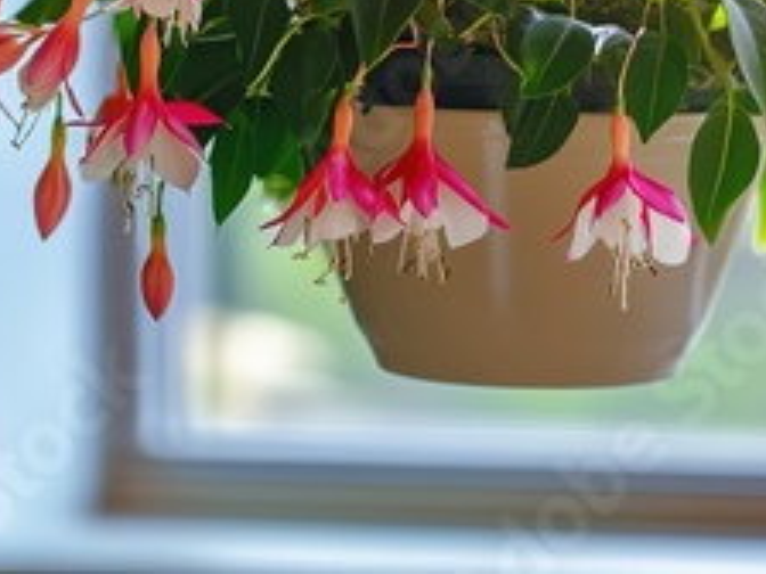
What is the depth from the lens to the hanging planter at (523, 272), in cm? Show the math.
Edges: (357, 247), (734, 247)
Physical size across the line of sight ≈ 14.2 cm
Size in the image = 734 - 357 = 377 px
Focal length ≈ 3930 px
Distance = focal length · physical size / size in the image = 3930 · 14.2 / 377 = 148.0 cm
